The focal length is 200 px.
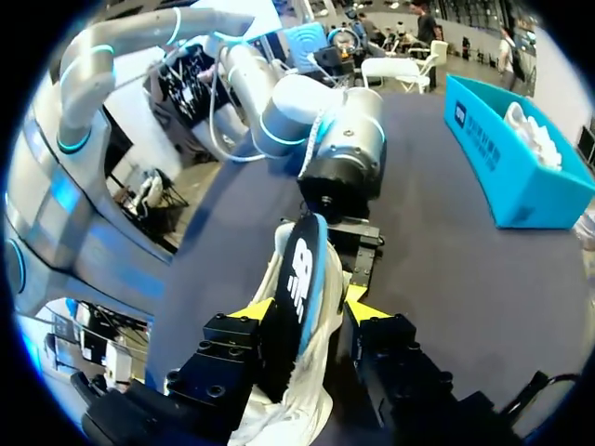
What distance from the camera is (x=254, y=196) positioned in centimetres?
39.7

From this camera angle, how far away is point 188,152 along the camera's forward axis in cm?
237.1

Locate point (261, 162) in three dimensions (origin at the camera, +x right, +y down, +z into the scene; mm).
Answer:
(-124, -168, 465)

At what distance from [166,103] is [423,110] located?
295.5 centimetres

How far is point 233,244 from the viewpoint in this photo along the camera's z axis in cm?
34.0

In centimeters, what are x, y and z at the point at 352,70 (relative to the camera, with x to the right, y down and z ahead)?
(56.3, -211.5, 193.6)

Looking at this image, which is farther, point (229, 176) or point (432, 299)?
point (229, 176)

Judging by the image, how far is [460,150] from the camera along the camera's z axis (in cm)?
31.6

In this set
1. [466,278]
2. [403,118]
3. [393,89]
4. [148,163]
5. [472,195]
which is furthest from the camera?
[393,89]

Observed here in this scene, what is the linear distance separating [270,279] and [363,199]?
5.07 inches

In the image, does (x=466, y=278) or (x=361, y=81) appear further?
(x=361, y=81)

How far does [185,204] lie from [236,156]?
6.062ft

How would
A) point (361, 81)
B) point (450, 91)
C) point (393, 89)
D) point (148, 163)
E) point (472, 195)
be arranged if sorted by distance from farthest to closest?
point (361, 81) → point (393, 89) → point (148, 163) → point (450, 91) → point (472, 195)

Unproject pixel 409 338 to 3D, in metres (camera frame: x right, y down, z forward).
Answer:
(0.044, 0.050, 0.069)

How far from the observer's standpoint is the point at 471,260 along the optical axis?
205 millimetres

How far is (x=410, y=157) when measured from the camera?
341mm

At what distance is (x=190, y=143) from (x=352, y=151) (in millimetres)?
2892

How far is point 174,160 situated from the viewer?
2441mm

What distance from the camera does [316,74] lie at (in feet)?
6.921

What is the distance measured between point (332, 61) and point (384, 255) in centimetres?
252.7

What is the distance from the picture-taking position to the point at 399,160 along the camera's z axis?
34.5cm

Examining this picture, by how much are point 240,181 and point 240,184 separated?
0.041 feet

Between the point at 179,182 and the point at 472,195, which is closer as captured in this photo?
the point at 472,195
